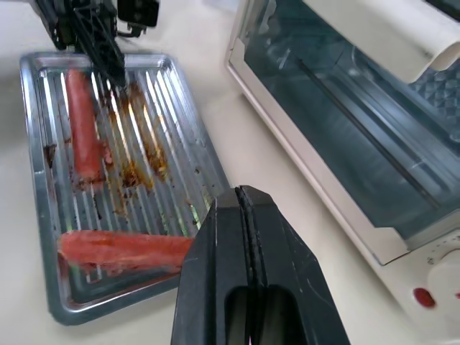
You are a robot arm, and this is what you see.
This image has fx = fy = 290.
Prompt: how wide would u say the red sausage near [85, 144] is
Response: roughly 19 millimetres

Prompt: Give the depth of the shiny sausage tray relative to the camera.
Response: It's roughly 244 millimetres from the lens.

